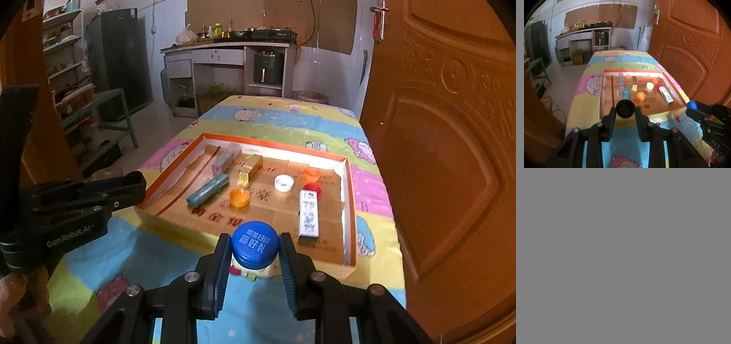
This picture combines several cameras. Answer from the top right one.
Q1. Estimate the distance between the camera and the gold box at pixel (634, 83). Answer in a sentence.
A1. The depth is 12.0 in.

Q2. Does the teal packet at pixel (626, 93) sit beyond the 20 in mark from the camera? (Y/N)
A2. N

Q3. the red cap at pixel (659, 85) or the black bottle cap at pixel (625, 109) nearer to camera
Answer in a sentence.
A3. The black bottle cap is closer.

Q4. Has the white printed packet at pixel (665, 95) got more than 6 in of space between it and the camera? (Y/N)
A4. Y

Q5. Of the kitchen counter at pixel (582, 32) and the colourful cartoon cloth at pixel (596, 67), which lies nearer to the camera? Tell me briefly.
A5. The colourful cartoon cloth, I think.

Q6. Is the orange cap at pixel (640, 95) out past 7.5 in from the camera? (Y/N)
A6. Y

Q7. How far off is the red cap at pixel (659, 85) from the white cap at pixel (649, 85)? Tell me briefly.
A7. approx 1.8 in

Q8. Estimate depth: the white cap at pixel (649, 85). Answer in a sentence.
A8. It's roughly 12.4 in from the lens.

